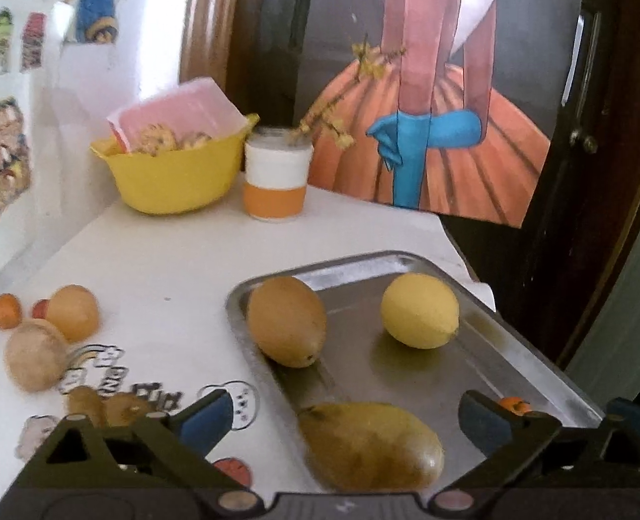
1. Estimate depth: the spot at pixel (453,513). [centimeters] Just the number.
4.8
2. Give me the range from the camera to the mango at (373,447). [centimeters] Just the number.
14.8
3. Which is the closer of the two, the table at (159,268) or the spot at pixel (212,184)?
table at (159,268)
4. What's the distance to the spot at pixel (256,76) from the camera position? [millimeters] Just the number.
703
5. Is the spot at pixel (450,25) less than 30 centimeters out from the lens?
no
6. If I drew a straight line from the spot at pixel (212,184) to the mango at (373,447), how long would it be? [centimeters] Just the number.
37.0
